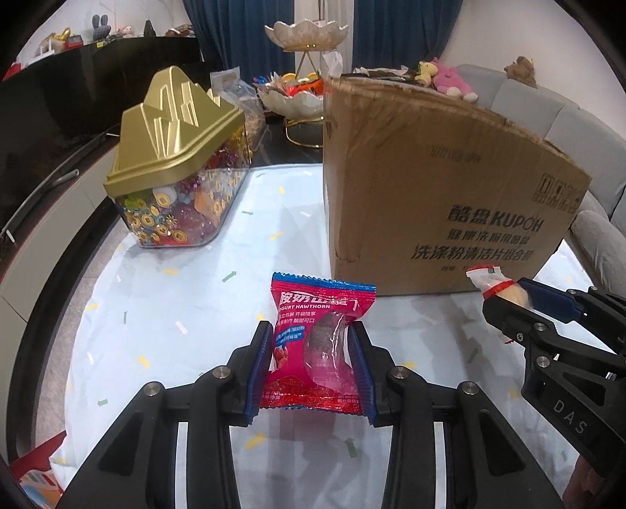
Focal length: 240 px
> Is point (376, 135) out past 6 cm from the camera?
Yep
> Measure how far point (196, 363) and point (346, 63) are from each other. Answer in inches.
106.6 in
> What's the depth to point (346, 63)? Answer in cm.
177.2 cm
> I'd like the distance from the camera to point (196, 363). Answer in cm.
15.8 cm
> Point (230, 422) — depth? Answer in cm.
6.4 cm
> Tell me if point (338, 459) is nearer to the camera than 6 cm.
Nope
